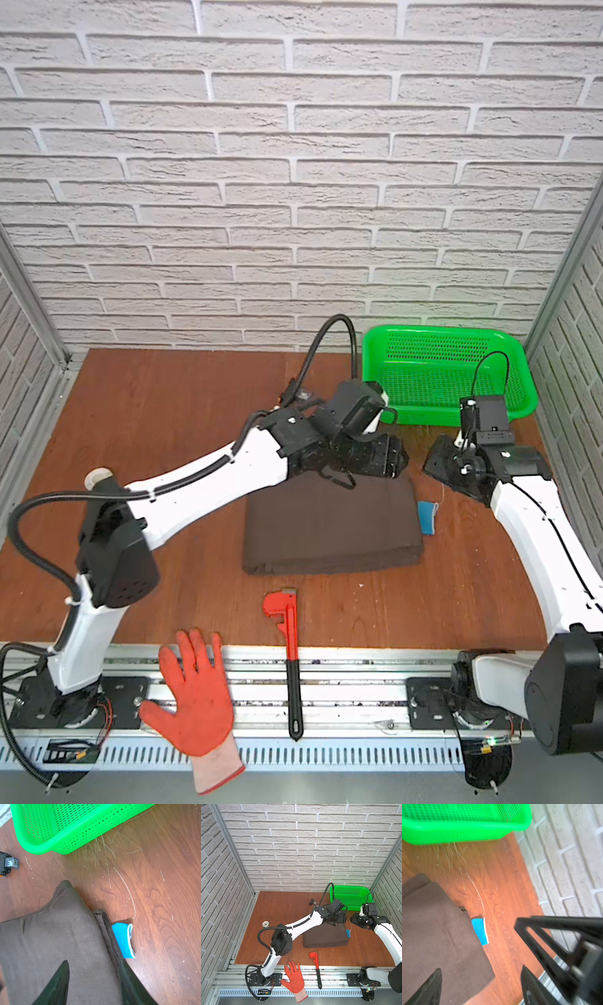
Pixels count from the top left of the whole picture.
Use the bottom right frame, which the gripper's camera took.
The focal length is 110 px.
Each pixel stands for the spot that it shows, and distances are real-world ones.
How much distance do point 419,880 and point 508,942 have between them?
28.6 cm

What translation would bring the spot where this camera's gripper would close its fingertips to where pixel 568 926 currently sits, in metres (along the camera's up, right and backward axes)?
(0.035, 0.076, -0.024)

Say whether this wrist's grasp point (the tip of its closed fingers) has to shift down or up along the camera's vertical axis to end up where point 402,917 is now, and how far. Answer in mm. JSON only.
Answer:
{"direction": "up", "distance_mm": 31}

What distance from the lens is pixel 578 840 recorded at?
16.11 inches

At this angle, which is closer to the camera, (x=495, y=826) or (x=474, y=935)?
(x=474, y=935)

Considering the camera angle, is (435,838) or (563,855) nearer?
(435,838)

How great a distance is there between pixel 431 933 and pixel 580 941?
21.7 centimetres

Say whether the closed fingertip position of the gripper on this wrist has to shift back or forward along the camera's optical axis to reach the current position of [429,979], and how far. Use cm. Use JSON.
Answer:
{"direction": "back", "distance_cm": 2.2}

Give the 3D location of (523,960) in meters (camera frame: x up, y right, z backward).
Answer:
(-0.171, 0.063, -0.377)

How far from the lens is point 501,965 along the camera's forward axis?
0.322 meters

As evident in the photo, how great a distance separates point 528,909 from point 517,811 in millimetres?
299

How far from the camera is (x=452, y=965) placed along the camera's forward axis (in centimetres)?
20.7

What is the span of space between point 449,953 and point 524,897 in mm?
318

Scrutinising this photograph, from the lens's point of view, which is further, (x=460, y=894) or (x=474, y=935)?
(x=460, y=894)

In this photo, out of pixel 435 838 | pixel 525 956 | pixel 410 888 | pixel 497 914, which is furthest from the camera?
pixel 525 956

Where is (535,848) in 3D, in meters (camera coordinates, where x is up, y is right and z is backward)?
(0.214, 0.128, -0.502)

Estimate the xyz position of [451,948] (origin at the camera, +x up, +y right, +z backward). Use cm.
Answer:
(-8.2, -10.1, -20.6)

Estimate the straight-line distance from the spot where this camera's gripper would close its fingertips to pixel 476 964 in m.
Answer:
0.169

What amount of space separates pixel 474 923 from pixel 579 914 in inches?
15.93

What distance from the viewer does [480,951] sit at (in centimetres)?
24.3

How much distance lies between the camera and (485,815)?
0.377 meters

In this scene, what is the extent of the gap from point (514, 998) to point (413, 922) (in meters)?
0.328

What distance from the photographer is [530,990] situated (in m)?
0.079

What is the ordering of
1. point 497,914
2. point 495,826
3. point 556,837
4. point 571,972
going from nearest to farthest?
point 571,972, point 495,826, point 497,914, point 556,837

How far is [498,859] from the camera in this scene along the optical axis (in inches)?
15.25

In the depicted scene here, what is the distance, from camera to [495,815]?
403 millimetres

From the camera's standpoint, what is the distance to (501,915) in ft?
1.160
